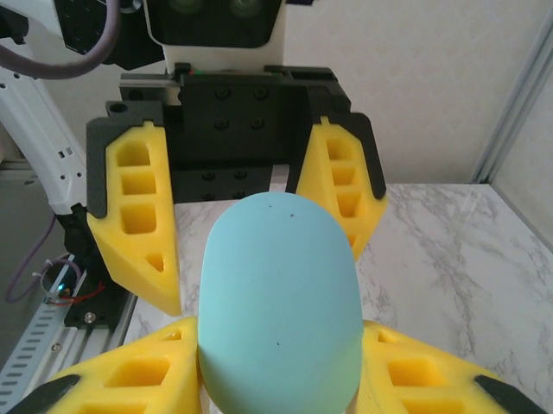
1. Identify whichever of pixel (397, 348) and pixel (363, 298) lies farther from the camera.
pixel (363, 298)
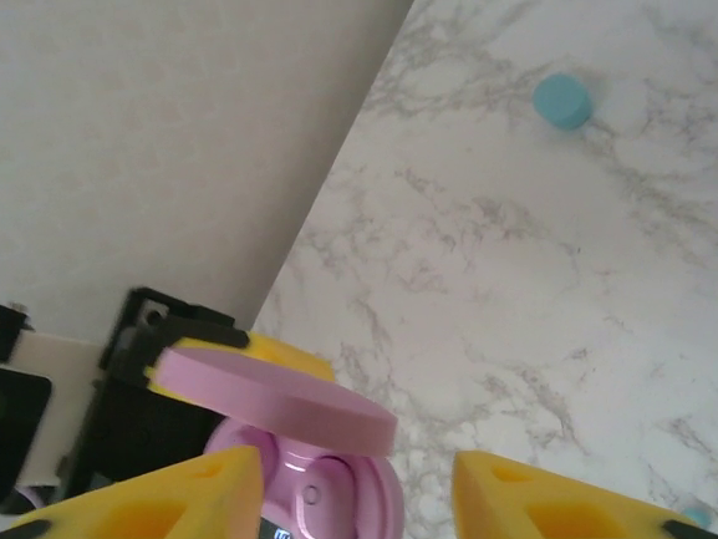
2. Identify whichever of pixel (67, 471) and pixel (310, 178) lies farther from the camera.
pixel (310, 178)
